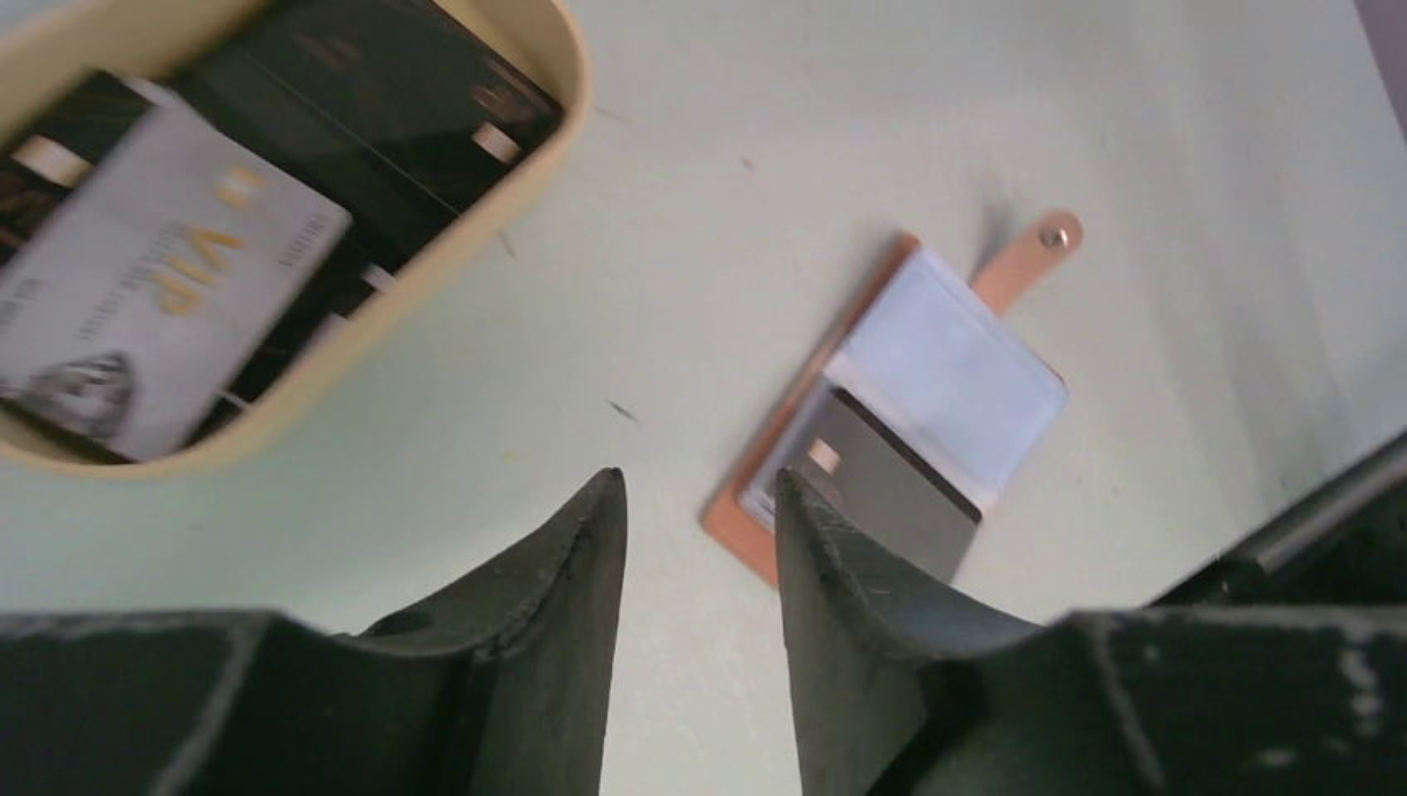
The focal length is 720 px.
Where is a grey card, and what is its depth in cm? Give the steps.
Pixel: (173, 257)
Edges: (46, 419), (249, 153)
Size in the image = √((249 - 46)² + (419 - 153)²) = 335 px
Actual size ≈ 8.5 cm
Depth = focal length × actual size / size in the image = 720 × 8.5 / 335 = 18.3 cm
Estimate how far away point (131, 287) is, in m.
0.185
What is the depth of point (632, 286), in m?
0.264
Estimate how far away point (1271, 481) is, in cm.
38.8
